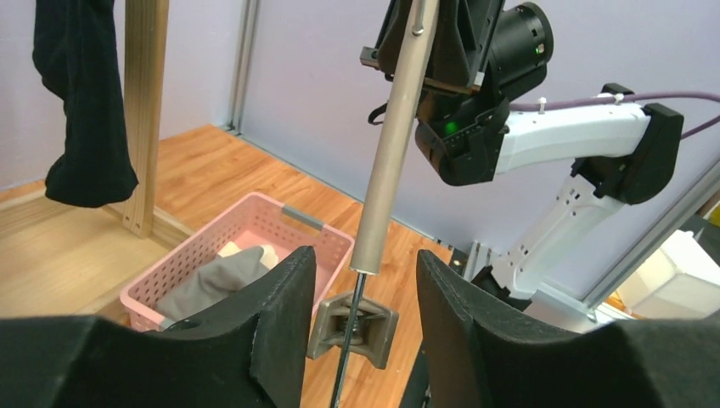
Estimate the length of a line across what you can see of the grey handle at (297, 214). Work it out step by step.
Actual span ≈ 7.8 cm
Opposite edges: (283, 208), (323, 227)
Span in the image = √((323 − 283)² + (227 − 208)²) = 44 px
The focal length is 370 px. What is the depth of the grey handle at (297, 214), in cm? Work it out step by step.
Depth = focal length × actual span ÷ span in the image = 370 × 7.8 ÷ 44 = 65.6 cm
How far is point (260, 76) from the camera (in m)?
0.956
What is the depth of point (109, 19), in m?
0.236
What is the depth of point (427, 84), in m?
0.235
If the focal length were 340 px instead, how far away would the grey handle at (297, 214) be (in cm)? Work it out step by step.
Depth = focal length × actual span ÷ span in the image = 340 × 7.8 ÷ 44 = 60.3 cm
